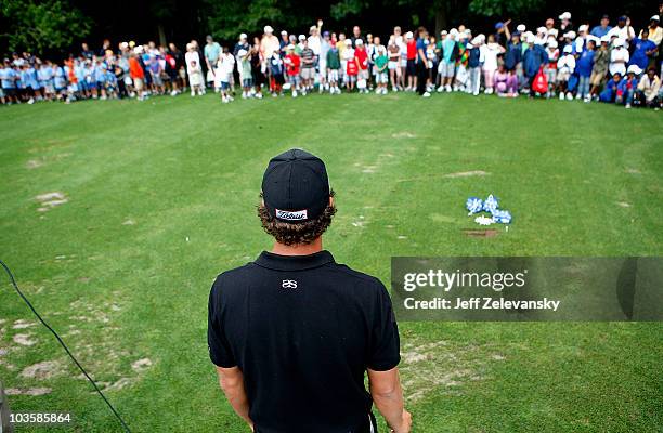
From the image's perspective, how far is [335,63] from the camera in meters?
17.5

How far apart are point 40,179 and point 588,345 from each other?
32.7 ft

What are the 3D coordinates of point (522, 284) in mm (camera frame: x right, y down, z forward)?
(2126, 753, 6316)

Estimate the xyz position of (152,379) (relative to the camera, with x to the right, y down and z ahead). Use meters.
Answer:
(-1.59, 1.45, 5.04)

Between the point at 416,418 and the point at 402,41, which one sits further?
the point at 402,41

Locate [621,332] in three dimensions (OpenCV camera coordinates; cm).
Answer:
(277, 111, 544)

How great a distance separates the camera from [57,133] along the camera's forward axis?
581 inches

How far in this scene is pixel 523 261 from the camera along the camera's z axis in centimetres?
677

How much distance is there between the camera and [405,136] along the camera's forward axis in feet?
40.8

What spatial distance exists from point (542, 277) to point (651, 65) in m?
11.6

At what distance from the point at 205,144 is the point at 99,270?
590cm

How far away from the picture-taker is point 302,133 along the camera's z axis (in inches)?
510

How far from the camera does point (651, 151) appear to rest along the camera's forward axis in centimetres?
1084

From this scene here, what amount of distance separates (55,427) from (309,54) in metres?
14.4

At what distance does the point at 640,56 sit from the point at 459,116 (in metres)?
5.00

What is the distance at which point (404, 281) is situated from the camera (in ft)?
21.5

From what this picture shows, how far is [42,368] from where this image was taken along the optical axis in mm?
5293

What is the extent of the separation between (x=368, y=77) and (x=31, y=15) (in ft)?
46.5

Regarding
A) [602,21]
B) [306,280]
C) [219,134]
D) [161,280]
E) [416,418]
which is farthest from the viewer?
[602,21]

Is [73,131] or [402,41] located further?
[402,41]

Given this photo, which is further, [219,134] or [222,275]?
[219,134]

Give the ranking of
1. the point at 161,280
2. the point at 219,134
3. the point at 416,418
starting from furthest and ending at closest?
1. the point at 219,134
2. the point at 161,280
3. the point at 416,418

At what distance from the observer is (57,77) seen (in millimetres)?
19781
